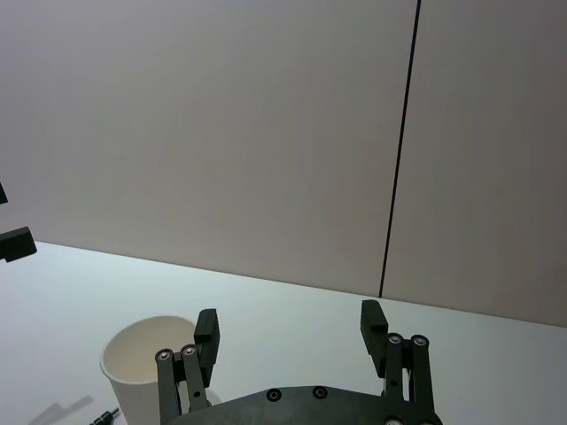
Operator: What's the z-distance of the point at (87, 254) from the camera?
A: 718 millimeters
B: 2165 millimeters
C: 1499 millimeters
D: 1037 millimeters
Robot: A
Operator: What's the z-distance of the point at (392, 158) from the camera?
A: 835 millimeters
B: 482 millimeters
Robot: B
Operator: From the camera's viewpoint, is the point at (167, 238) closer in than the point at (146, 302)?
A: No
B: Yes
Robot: A
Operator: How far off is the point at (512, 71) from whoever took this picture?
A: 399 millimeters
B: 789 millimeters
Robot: A
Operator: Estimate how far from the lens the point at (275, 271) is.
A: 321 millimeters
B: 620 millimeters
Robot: B
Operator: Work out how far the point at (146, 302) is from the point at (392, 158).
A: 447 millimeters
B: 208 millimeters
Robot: A
